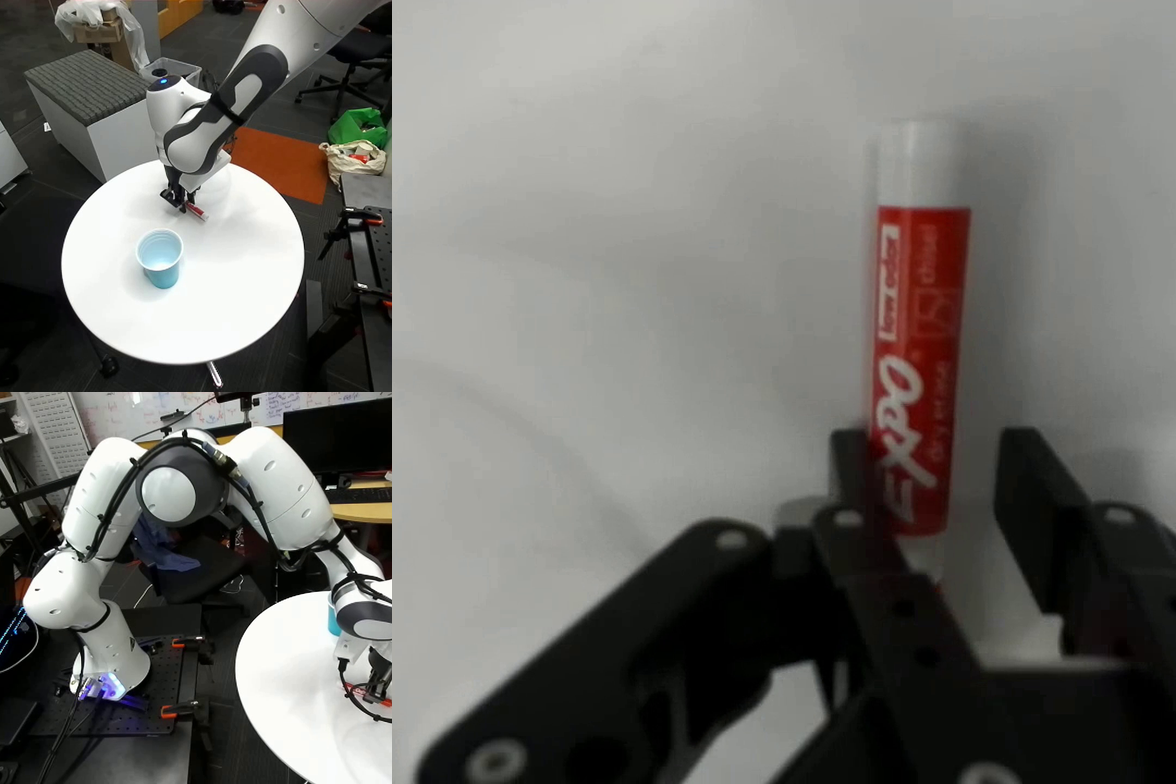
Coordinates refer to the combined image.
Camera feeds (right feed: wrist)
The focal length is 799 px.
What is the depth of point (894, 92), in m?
0.158
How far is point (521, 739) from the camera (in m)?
0.083
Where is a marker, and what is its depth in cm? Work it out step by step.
Position in the image: (921, 326)
Opposite edges: (915, 536), (923, 122)
Apparent span = √((923 − 915)² + (536 − 122)²) = 414 px
Actual span ≈ 7.7 cm
Distance = focal length × actual span ÷ apparent span = 799 × 7.7 ÷ 414 = 14.9 cm
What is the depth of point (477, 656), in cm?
19.7
